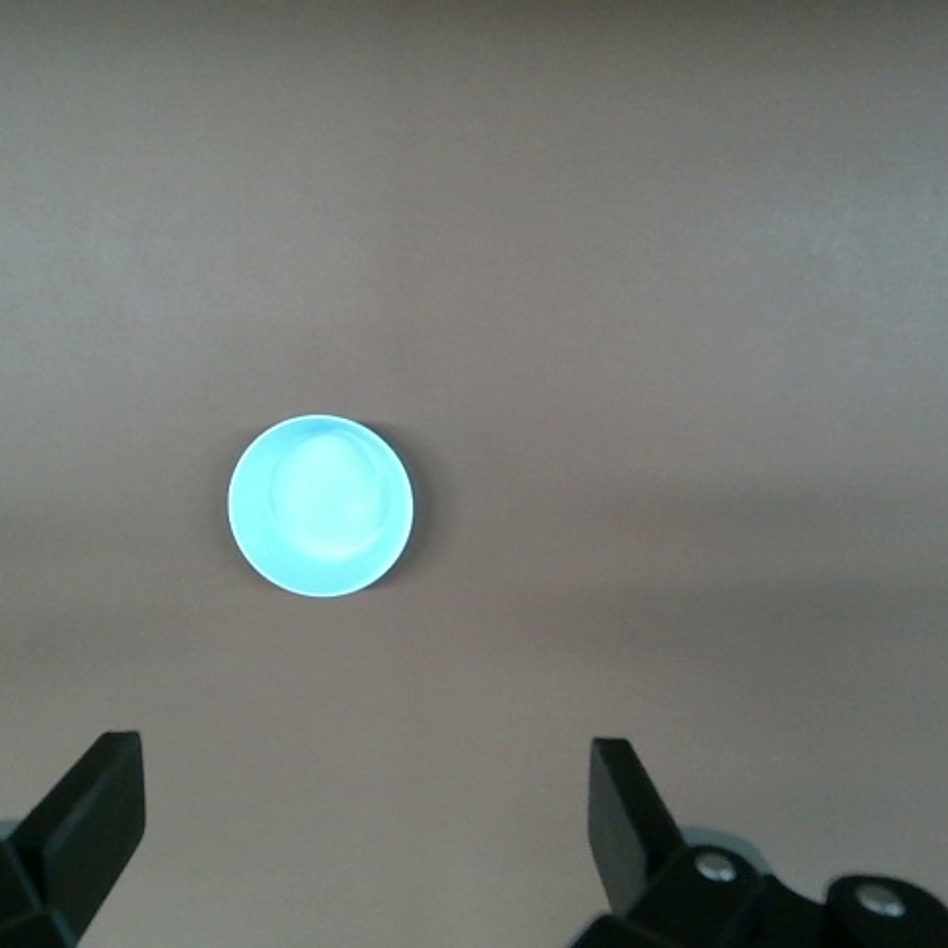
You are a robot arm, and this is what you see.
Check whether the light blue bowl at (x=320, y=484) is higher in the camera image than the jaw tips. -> yes
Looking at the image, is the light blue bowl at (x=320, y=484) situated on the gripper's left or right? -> left
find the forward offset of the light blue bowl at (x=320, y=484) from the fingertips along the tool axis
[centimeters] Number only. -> 37.2
